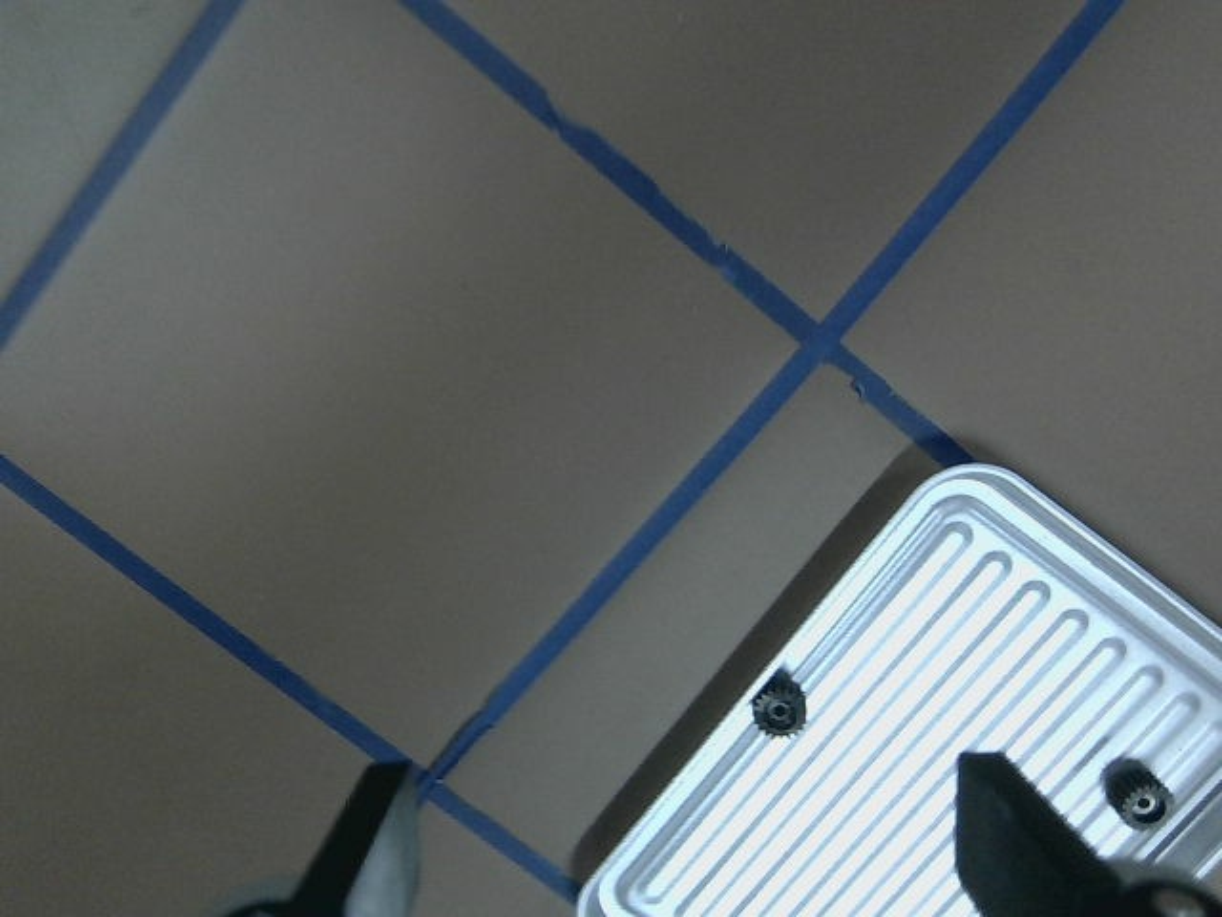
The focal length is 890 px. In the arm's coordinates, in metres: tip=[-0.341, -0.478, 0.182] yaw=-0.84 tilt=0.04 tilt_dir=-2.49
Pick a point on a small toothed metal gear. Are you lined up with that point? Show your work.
Small toothed metal gear: at (778, 707)
Where the gripper would land: (648, 534)
Offset right in the picture ≈ 0.050 m
Offset up in the picture ≈ -0.069 m
Picture right, in the arm's axes = (cos(yaw), sin(yaw)) = (cos(-0.84), sin(-0.84)) = (0.667, -0.745)
Picture up, in the arm's axes = (-sin(yaw), cos(yaw)) = (0.745, 0.667)
Move = offset right × picture right + offset up × picture up = 0.050 × (0.667, -0.745) + (-0.069) × (0.745, 0.667) = (-0.018, -0.083) m
New position = tip + move = (-0.341, -0.478) + (-0.018, -0.083) = (-0.359, -0.561) m
Distance to move = √((-0.018)² + (-0.083)²) = 0.085 m
Lined up (within 0.02 m)? 0.085 ≥ 0.02, so no
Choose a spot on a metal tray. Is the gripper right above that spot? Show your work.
Metal tray: at (990, 629)
Where the gripper would land: (648, 534)
Offset right in the picture ≈ 0.133 m
Offset up in the picture ≈ -0.040 m
Picture right, in the arm's axes = (cos(yaw), sin(yaw)) = (cos(-0.84), sin(-0.84)) = (0.667, -0.745)
Picture up, in the arm's axes = (-sin(yaw), cos(yaw)) = (0.745, 0.667)
Move = offset right × picture right + offset up × picture up = 0.133 × (0.667, -0.745) + (-0.040) × (0.745, 0.667) = (0.059, -0.126) m
New position = tip + move = (-0.341, -0.478) + (0.059, -0.126) = (-0.282, -0.604) m
Distance to move = √(0.059² + (-0.126)²) = 0.139 m
Lined up (within 0.02 m)? 0.139 ≥ 0.02, so no
